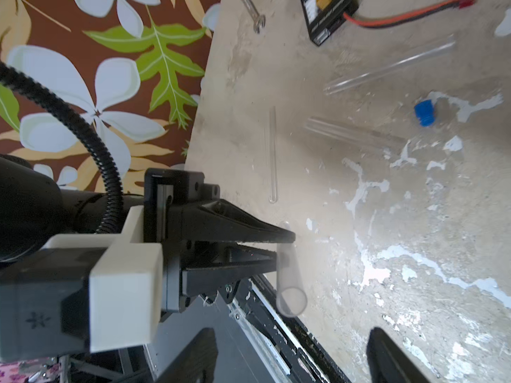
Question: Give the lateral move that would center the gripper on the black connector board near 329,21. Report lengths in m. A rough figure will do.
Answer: 0.05m to the right, approximately.

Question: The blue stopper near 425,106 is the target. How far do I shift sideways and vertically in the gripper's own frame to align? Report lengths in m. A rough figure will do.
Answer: Move 0.13m to the right and 0.07m up.

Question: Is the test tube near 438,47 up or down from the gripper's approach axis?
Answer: Move the gripper up.

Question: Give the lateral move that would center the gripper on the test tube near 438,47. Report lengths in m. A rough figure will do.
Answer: 0.15m to the right, approximately.

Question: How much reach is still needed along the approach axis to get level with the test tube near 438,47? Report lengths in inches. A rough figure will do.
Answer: 8in.

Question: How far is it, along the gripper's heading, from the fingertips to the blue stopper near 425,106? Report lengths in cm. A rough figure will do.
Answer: Estimated 18cm.

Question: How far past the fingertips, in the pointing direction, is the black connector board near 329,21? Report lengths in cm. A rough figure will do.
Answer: About 31cm.

